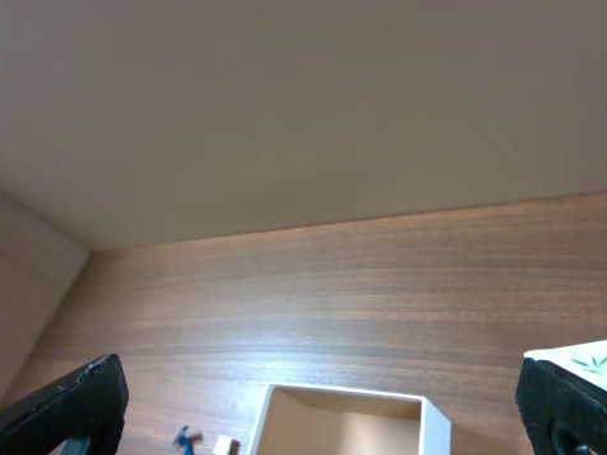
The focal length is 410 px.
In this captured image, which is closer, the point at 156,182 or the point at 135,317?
the point at 156,182

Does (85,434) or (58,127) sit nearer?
(85,434)

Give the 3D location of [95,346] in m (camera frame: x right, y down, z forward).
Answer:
(-0.421, 0.244, 0.862)

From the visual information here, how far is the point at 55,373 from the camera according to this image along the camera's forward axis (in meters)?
0.88

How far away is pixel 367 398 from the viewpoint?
0.42 m

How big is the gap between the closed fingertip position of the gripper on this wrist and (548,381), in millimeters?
46

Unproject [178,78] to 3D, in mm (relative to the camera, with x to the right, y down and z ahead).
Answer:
(-156, -188, 529)

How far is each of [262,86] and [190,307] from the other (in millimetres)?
455

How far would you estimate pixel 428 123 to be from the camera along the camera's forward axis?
48.6 cm

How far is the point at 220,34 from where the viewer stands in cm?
45.9

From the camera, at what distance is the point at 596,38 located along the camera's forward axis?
1.161 ft

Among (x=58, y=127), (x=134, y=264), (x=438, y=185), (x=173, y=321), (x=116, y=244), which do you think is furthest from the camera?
(x=116, y=244)

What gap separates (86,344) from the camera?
2.900 feet

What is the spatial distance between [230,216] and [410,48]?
0.48 m

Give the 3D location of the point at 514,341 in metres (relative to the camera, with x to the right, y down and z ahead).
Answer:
(0.245, 0.133, 0.457)

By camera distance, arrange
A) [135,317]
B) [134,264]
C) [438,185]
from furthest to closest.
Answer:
[134,264] > [135,317] > [438,185]

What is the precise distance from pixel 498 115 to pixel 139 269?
80.4 centimetres

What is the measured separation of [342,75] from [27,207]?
2.827 ft

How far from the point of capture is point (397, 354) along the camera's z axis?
0.52m

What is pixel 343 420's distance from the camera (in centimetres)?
50.7

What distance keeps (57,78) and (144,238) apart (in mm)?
440

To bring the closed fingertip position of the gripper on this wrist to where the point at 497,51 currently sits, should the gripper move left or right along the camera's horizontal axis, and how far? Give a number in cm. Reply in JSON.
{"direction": "right", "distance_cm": 18.5}

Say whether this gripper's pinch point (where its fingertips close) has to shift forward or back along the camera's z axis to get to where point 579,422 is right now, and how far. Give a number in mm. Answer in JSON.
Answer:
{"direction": "back", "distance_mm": 24}

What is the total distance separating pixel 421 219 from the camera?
629 millimetres

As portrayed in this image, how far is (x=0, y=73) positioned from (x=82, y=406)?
70.0 cm

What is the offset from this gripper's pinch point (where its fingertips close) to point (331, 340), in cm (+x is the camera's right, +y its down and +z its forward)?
(3.5, 12.7, 49.0)

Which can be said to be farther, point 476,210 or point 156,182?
point 156,182
